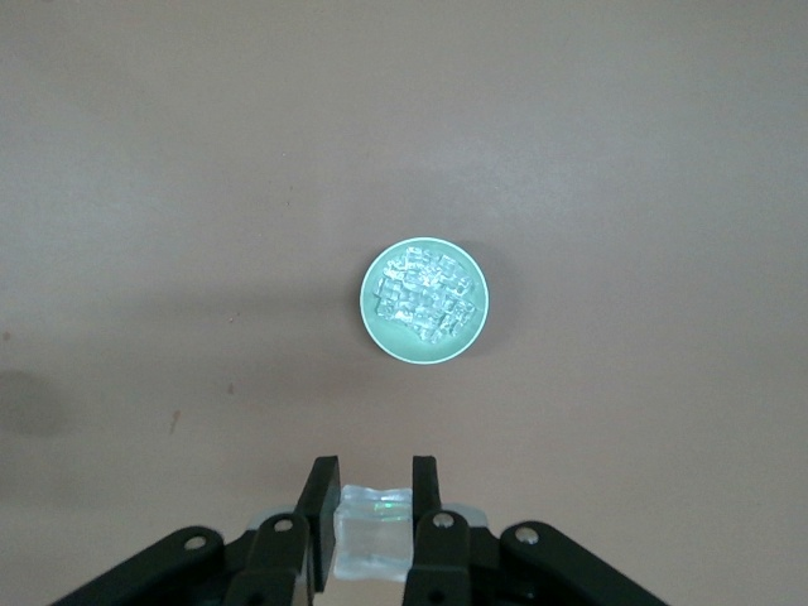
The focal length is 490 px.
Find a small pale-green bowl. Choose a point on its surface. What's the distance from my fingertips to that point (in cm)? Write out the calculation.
Where the fingertips would meet: at (374, 482), depth: about 16.4 cm
Small pale-green bowl: at (394, 337), depth: about 54.4 cm
Ahead = object depth - fingertip depth = 54.4 - 16.4 = 38.0 cm
Right of the fingertips: about -0.3 cm
Down from the fingertips: about -2.3 cm
Distance = sqrt(ahead^2 + right^2 + down^2) = sqrt(38.0^2 + (-0.3)^2 + (-2.3)^2) = 38.1 cm
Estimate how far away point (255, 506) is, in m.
0.615
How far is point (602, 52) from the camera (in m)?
0.516
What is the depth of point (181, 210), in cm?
55.9
